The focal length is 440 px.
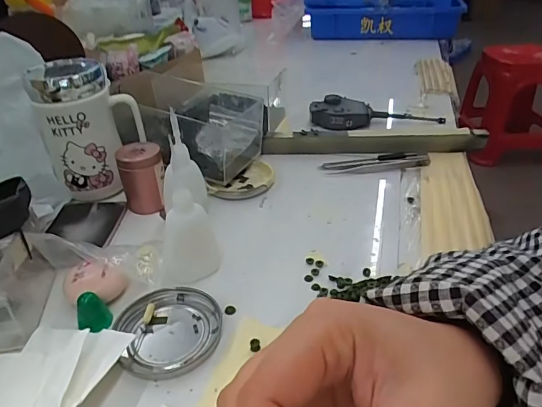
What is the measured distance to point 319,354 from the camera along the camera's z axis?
0.155 meters

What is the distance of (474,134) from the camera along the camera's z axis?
531mm

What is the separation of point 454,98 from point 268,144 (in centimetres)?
36.4

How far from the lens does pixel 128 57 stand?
24.16 inches

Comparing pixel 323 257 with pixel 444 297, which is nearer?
pixel 444 297

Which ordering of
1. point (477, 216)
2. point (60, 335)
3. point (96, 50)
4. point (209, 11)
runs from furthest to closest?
1. point (209, 11)
2. point (96, 50)
3. point (477, 216)
4. point (60, 335)

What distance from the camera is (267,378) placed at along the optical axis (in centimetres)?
14.8

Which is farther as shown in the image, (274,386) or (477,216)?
(477,216)

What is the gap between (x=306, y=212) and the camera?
44.9 cm

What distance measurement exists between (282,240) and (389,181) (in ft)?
0.515

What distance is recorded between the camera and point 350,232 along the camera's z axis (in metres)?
0.423

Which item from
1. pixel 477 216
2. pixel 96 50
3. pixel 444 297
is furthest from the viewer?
pixel 96 50

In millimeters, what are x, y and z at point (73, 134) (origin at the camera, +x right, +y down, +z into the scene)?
(-199, -69, 440)

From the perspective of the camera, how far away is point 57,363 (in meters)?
0.286

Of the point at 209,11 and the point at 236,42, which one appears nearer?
the point at 236,42

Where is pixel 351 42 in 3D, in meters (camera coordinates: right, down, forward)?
(0.202, -0.404, 1.095)

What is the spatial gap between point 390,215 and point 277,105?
0.308 metres

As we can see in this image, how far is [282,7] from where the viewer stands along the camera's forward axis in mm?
1191

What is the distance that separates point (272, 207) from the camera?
0.464 meters

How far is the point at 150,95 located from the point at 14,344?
1.328ft

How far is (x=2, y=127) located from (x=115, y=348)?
30.6 cm

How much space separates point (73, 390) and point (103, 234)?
0.195 m

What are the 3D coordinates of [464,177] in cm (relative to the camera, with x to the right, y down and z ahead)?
(21.6, -2.9, 48.5)
